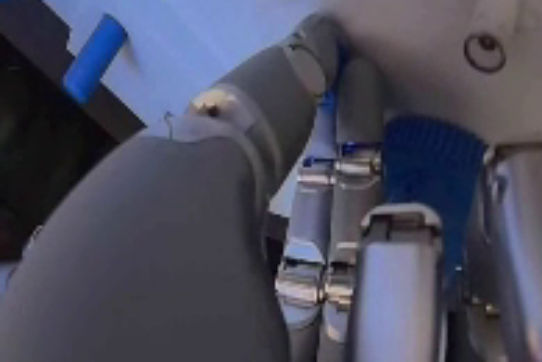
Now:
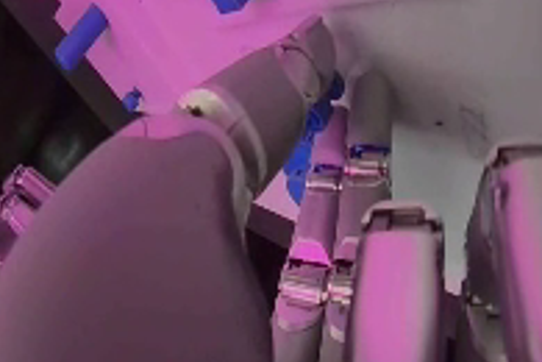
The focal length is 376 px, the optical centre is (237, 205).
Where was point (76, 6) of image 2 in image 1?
[86, 24]
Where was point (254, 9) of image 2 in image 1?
out of view
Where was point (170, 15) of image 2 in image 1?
[205, 1]
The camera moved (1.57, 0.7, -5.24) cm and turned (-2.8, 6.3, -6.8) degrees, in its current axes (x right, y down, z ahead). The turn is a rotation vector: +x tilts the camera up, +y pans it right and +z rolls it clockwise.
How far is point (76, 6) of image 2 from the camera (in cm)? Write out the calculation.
In image 1: (86, 24)
Lens distortion: too large to triangulate
Depth ≈ 24.5 cm
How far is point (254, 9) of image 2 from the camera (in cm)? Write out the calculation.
In image 1: out of view, so can't triangulate
Depth ≈ 13.0 cm
